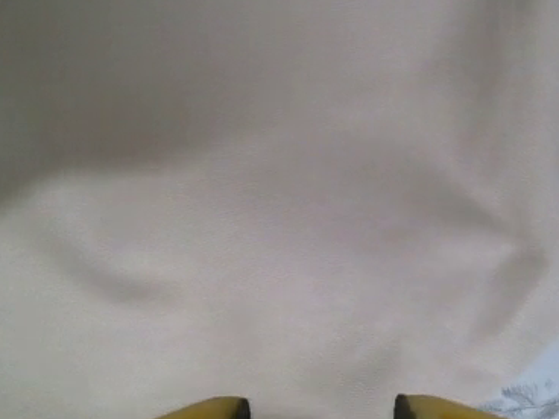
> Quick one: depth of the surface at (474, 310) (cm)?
about 15.1 centimetres
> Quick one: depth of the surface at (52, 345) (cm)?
about 14.4 centimetres
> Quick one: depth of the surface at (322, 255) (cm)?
about 14.5 centimetres
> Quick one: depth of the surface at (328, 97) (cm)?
about 14.4 centimetres
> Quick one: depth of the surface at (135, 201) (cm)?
about 13.7 centimetres
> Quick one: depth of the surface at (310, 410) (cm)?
about 15.6 centimetres
